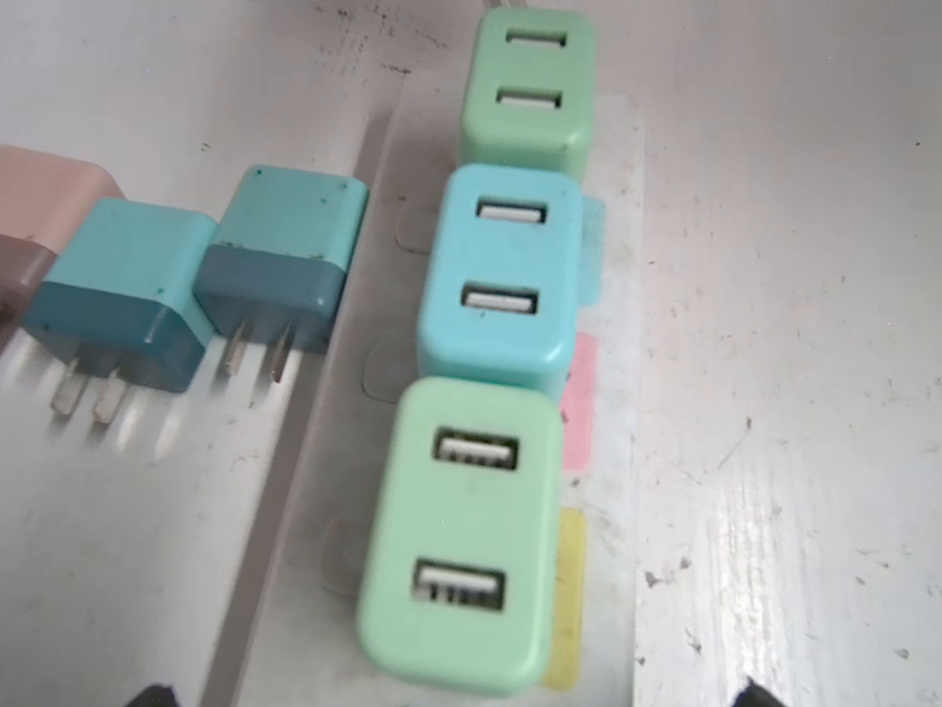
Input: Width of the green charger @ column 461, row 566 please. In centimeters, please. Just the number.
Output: 2.5
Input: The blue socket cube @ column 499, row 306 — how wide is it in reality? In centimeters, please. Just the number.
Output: 2.5
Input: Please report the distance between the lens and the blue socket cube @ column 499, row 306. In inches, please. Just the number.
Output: 3.6
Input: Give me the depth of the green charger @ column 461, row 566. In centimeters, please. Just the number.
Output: 7.6
